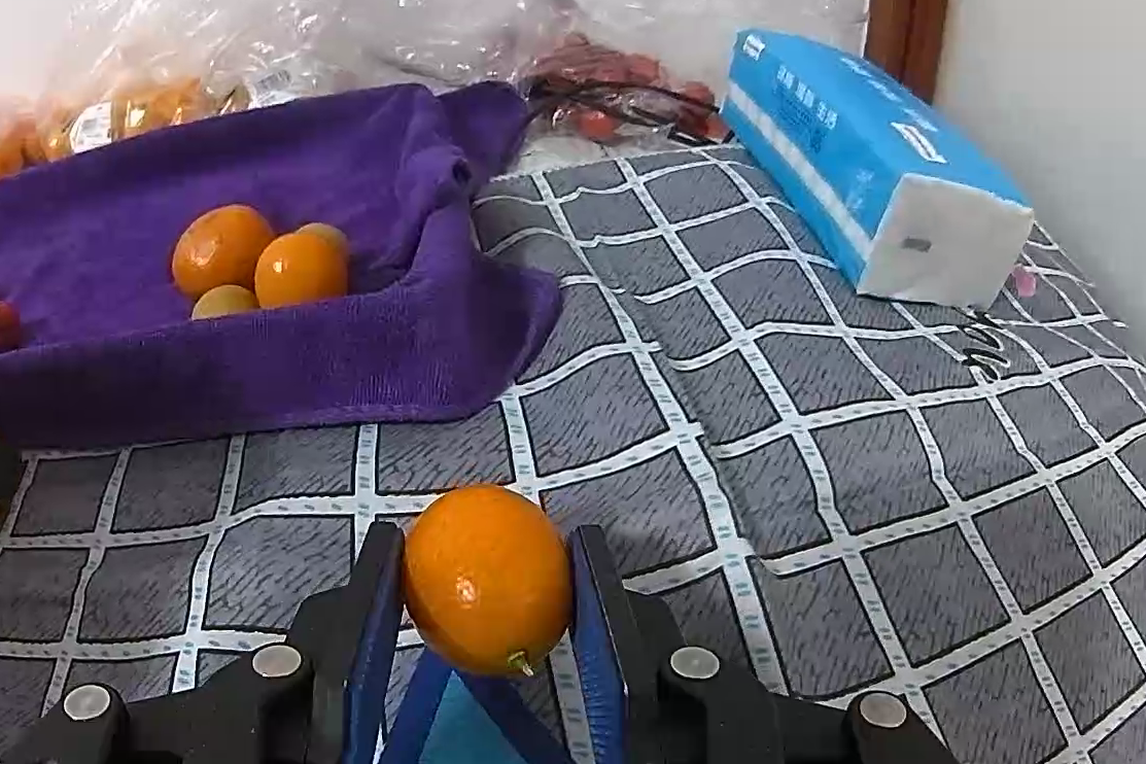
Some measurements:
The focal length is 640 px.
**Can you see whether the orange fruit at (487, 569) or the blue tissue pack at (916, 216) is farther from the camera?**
the blue tissue pack

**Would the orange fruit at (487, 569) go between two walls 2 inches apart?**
yes

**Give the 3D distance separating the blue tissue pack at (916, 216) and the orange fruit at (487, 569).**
19.3 centimeters

